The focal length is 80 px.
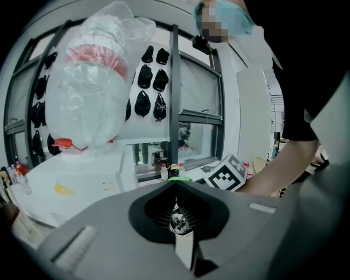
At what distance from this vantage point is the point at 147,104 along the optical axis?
701 mm

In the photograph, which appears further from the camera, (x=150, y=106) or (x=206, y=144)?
(x=206, y=144)

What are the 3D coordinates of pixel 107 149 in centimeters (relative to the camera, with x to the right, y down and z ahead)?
(-19.6, 3.0, 20.5)

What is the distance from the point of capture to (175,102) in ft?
2.535

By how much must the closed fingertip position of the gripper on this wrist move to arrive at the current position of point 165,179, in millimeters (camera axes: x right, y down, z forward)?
(-89, 308, 587)

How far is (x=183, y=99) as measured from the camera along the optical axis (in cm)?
86.2

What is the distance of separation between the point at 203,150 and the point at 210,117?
0.525m

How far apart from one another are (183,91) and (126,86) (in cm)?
77.8

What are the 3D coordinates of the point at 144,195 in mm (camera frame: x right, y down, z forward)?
(-28, 52, 65)

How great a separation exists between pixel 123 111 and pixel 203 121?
959 mm

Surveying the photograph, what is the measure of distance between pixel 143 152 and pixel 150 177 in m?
0.285

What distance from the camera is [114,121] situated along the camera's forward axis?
18.3 cm

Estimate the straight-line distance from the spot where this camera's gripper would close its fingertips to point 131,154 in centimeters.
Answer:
17.2

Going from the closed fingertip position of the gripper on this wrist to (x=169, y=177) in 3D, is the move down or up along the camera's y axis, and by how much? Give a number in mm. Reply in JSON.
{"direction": "down", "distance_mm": 300}

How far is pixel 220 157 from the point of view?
1256 mm

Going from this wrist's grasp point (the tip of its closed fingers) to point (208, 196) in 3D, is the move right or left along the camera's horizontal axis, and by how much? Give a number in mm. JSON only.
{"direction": "right", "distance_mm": 23}

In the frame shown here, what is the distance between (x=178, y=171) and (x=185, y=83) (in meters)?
0.952

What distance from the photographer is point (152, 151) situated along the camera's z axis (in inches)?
36.67

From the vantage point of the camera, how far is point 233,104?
1.042m

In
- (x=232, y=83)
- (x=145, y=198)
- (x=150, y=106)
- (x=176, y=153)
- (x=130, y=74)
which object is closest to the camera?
(x=145, y=198)

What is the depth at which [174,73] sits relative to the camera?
732 millimetres

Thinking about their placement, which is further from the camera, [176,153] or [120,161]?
[176,153]

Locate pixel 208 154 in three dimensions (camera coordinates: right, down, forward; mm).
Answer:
(560, 248, 1305)

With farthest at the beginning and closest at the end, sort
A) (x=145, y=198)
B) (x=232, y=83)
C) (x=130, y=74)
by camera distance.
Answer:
(x=232, y=83) → (x=130, y=74) → (x=145, y=198)

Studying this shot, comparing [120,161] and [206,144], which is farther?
[206,144]

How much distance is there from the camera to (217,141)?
4.245 ft

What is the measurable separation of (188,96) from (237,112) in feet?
2.556
